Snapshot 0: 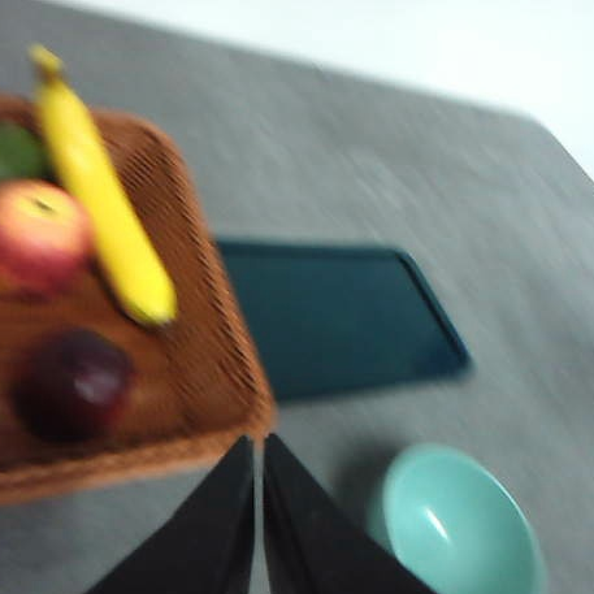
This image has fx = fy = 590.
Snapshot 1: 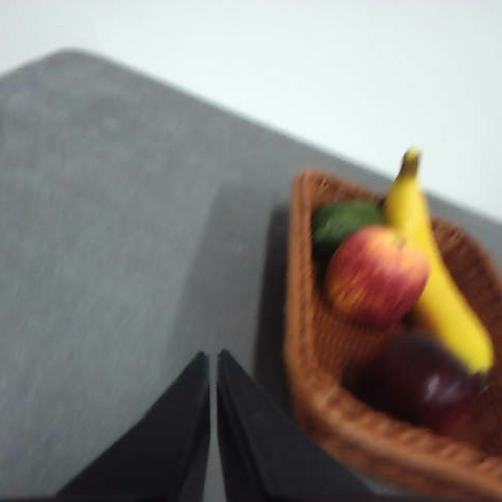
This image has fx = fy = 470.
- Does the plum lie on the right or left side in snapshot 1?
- Right.
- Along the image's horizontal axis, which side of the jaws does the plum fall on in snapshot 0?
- Left.
